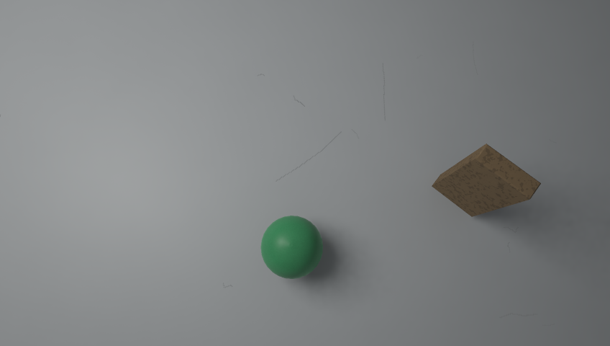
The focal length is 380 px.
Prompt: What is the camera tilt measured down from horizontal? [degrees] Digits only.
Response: 76

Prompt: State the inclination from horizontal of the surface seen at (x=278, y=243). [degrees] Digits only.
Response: 24

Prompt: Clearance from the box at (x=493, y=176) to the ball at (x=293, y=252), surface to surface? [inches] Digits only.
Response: 3.8

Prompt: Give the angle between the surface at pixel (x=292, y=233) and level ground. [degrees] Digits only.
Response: 20

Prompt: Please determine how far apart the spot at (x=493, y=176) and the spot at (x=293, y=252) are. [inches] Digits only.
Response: 5.0

